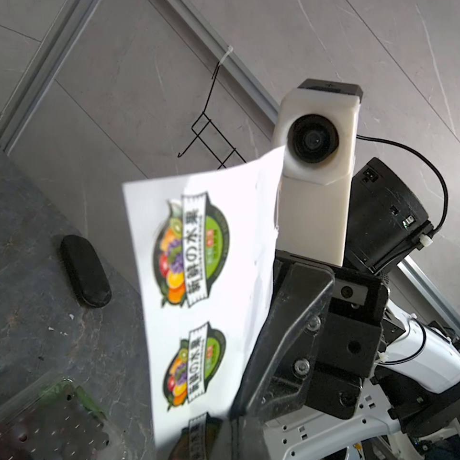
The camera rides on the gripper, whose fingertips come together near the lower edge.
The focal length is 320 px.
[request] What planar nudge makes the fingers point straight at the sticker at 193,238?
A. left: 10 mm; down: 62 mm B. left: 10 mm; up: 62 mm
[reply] B.
